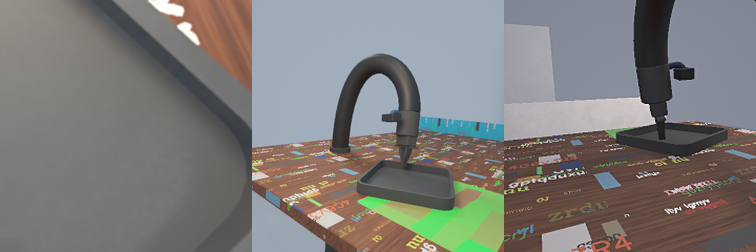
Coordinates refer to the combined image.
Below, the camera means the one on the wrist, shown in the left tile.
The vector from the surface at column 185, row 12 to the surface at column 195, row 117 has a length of 1.5 inches.
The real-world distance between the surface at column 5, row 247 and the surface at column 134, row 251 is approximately 1.8 inches.
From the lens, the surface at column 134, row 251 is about 6.2 inches away.
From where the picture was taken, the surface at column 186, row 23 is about 6.4 inches away.
